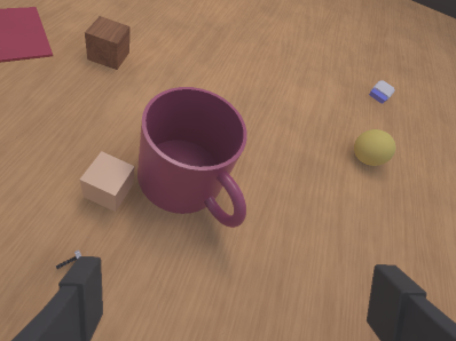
Operator: Would you say the plug at pixel (382, 92) is less than 0.7 m from the gripper's fingertips?
Robot: yes
Operator: Is the block at pixel (108, 181) less than 0.12 m from the gripper's fingertips?
Robot: no
Operator: Is the mug left or right of the robot hand?
Robot: I'd say left.
Operator: Up or down, and how much, to bring the fingers in line with the cube at pixel (108, 42) in the wrist camera picture?
Robot: Estimate: 0.136 m up.
Operator: How far does the hand need to go straight ahead to be even with the ball?
Robot: 0.224 m or so.
Operator: To get my fingers lined up with the bolt, which way and how far do I move sideways?
Robot: 0.116 m left to line up with the bolt.
Operator: How would the gripper need to translate, in its own coordinates, for its tips to touch the point at (253, 298)?
Robot: Go 0.028 m right, 0.088 m down and 0.114 m forward.
Operator: What's the sideways correction so the jaws line up with the ball?
Robot: About 0.178 m right.
